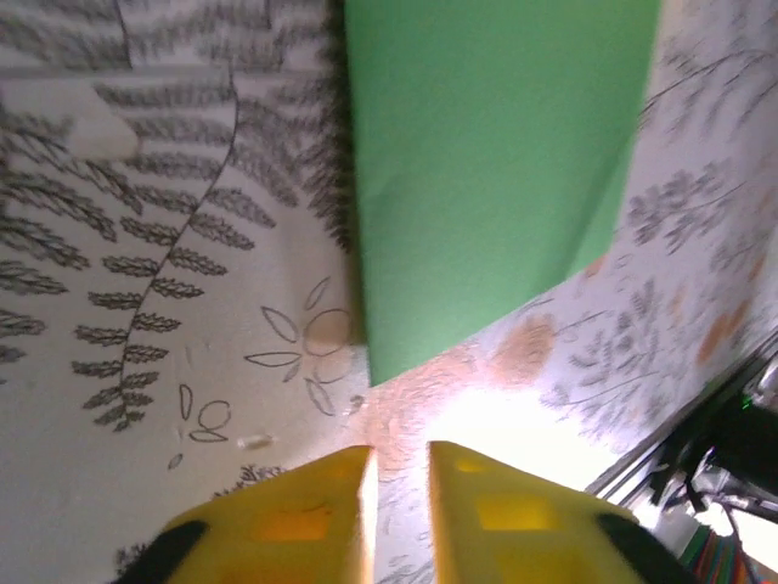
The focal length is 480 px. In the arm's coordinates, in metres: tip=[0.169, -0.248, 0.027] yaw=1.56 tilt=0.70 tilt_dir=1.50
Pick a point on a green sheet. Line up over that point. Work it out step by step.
Green sheet: at (499, 106)
Spot straight below the gripper: (352, 420)
Error right in the image ≈ 0.039 m
Error up in the image ≈ 0.062 m
Image right, in the arm's axes = (cos(yaw), sin(yaw)) = (cos(1.56), sin(1.56)) = (0.011, 1.000)
Image up, in the arm's axes = (-sin(yaw), cos(yaw)) = (-1.000, 0.011)
Move = error right * image right + error up * image up = 0.039 * (0.011, 1.000) + 0.062 * (-1.000, 0.011) = (-0.062, 0.040) m
Goal = tip + move = (0.169, -0.248) + (-0.062, 0.040) = (0.107, -0.208) m
Distance to move = sqrt((-0.062)^2 + 0.040^2) = 0.074 m
Lined up already (within 0.02 m)? 0.074 >= 0.02, so no
